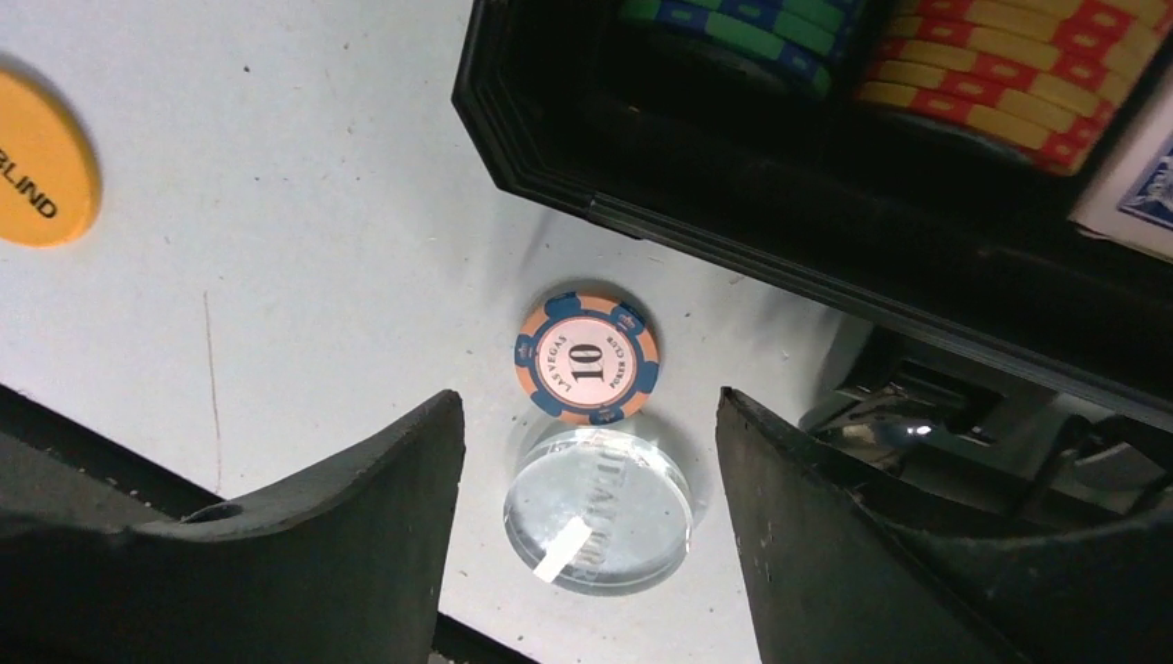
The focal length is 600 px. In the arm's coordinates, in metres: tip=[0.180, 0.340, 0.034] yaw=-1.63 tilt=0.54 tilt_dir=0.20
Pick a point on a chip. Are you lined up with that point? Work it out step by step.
Chip: pixel (584, 349)
Going straight down, the gripper lands at: (599, 374)
Error right in the picture ≈ -0.004 m
Error up in the picture ≈ 0.007 m
Picture right, in the arm's axes = (cos(yaw), sin(yaw)) = (cos(-1.63), sin(-1.63)) = (-0.059, -0.998)
Picture up, in the arm's axes = (-sin(yaw), cos(yaw)) = (0.998, -0.059)
Move = error right × picture right + error up × picture up = -0.004 × (-0.059, -0.998) + 0.007 × (0.998, -0.059) = (0.007, 0.004) m
Target = tip + move = (0.180, 0.340) + (0.007, 0.004) = (0.187, 0.344) m
Distance to move = √(0.007² + 0.004²) = 0.008 m
Lined up (within 0.02 m)? 0.008 < 0.02, so yes
